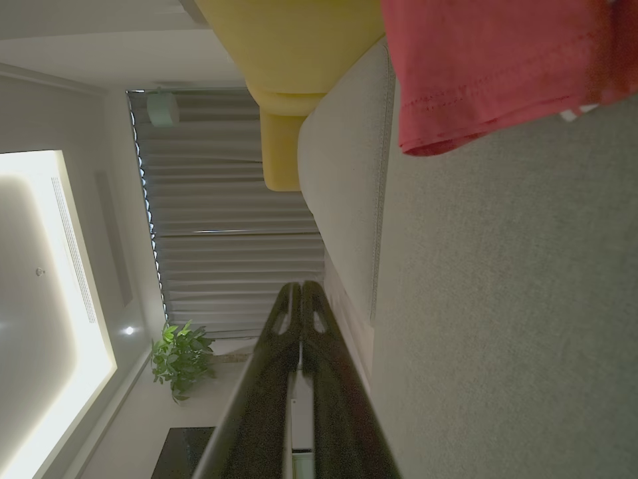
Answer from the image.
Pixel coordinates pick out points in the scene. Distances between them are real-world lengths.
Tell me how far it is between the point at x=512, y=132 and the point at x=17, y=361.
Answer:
About 3.16 m
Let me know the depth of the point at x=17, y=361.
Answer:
About 2.13 m
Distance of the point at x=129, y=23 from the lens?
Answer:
About 1.50 m
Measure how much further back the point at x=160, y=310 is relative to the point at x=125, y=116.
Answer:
About 0.61 m
